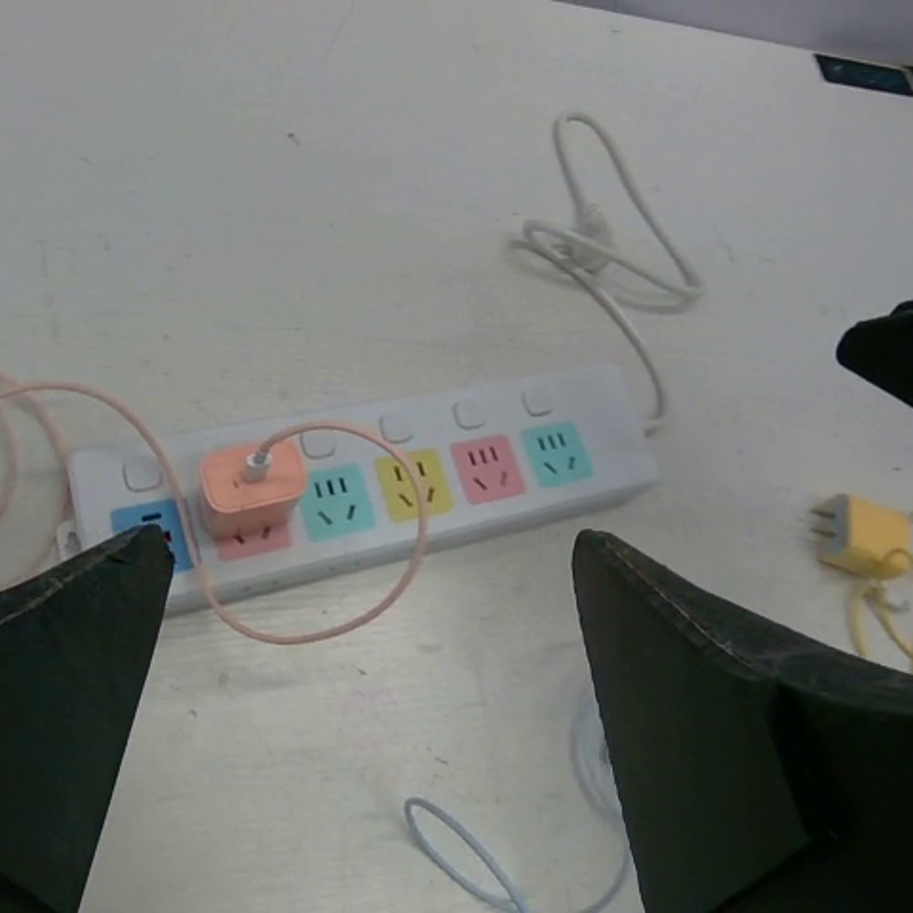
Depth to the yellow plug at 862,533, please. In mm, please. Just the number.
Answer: 442
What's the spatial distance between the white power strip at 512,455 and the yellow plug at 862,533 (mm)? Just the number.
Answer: 227
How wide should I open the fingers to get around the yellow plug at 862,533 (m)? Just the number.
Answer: 0.050
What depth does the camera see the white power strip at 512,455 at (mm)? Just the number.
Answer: 395
